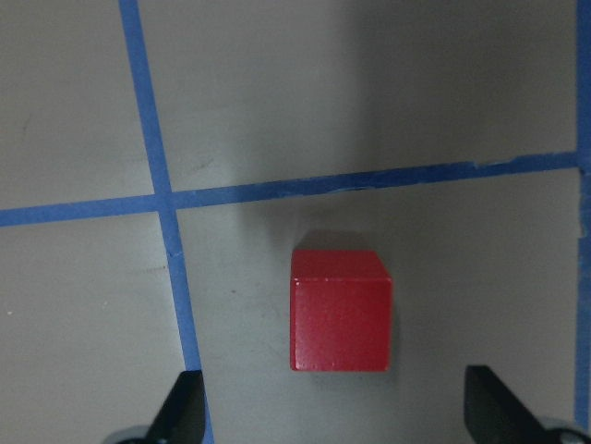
Depth estimate for the spot at (199,340), please. Report lengths in centimetres.
26.4

Has the spot at (90,295) got more than 40 centimeters of space between it and the camera?
nope

Distance, the spot at (13,192) to the spot at (253,35)? Report lengths in centimetres.
15.8

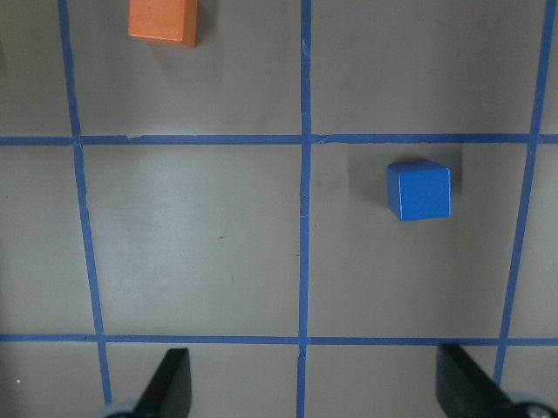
Depth estimate for the spot at (254,121), please. Report lengths in centimetres.
42.4

Has the spot at (38,20) got more than 20 centimeters of space between it and the camera?
yep

Distance, the spot at (453,144) to the spot at (207,50)? Report lengths in centimetres.
27.2

